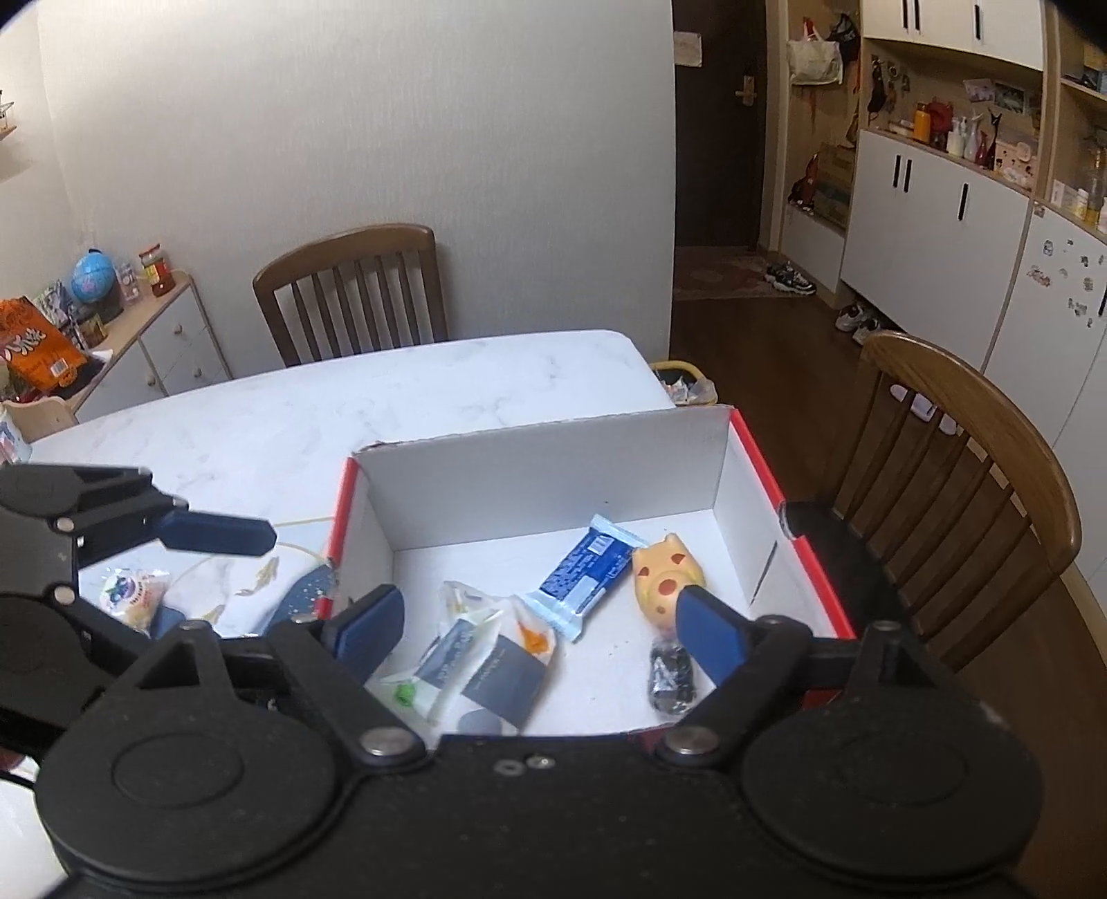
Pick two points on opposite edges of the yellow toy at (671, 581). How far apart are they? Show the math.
True size ≈ 4.8 cm
Endpoints: (636, 598), (701, 568)
Apparent size = √((701 − 636)² + (598 − 568)²) = 72 px
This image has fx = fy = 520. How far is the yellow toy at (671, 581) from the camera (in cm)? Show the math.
Depth = focal length × true size / apparent size = 520 × 4.8 / 72 = 34.7 cm
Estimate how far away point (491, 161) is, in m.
1.037
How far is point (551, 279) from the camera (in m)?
1.268
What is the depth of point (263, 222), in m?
1.037
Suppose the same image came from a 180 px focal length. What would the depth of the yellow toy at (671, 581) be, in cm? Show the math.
Depth = focal length × true size / apparent size = 180 × 4.8 / 72 = 12.0 cm
